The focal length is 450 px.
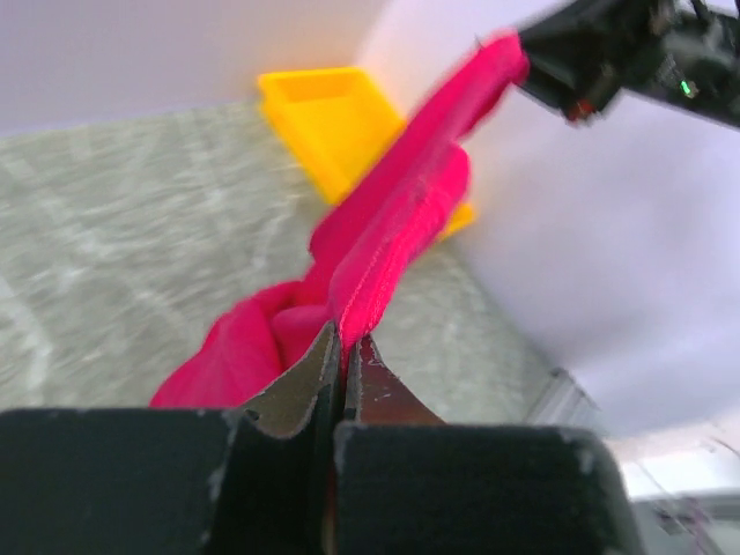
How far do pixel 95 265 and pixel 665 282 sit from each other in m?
0.776

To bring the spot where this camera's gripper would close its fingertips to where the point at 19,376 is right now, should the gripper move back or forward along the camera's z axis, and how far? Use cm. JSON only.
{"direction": "forward", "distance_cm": 27.9}

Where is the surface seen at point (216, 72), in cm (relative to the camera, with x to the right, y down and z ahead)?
(-22.7, -31.1, 67.1)

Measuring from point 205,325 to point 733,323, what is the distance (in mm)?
723

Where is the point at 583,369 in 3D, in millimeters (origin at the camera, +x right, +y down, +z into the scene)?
(392, 162, 820)

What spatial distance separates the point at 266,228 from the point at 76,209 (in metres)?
0.235

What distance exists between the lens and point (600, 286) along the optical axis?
2.429ft

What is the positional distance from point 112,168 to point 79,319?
214mm

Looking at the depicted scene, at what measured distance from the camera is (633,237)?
0.680 metres

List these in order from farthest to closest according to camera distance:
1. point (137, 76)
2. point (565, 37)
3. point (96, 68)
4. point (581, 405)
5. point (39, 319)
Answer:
point (581, 405) > point (137, 76) > point (96, 68) > point (39, 319) > point (565, 37)

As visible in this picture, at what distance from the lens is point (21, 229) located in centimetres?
49.0

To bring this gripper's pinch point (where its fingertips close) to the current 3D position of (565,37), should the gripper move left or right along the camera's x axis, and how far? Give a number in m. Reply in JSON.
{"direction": "right", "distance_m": 0.142}

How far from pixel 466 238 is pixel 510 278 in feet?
0.365

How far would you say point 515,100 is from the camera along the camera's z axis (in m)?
0.715

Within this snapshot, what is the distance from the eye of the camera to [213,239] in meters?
0.606

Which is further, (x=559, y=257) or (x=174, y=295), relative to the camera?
(x=559, y=257)

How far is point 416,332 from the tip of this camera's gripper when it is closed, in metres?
0.570

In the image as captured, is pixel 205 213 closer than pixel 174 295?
No

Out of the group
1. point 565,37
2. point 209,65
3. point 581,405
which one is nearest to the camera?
point 565,37

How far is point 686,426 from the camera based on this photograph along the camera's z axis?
2.410ft

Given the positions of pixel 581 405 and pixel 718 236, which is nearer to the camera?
pixel 718 236

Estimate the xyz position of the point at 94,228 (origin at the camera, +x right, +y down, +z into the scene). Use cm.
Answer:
(-32.5, -6.2, 53.1)

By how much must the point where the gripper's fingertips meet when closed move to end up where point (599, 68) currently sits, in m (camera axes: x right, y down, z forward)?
(0.164, -0.162, 0.157)

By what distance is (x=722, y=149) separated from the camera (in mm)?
571

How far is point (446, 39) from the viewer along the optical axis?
748 mm

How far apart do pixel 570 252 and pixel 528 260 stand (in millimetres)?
76

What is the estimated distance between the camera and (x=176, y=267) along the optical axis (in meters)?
0.560
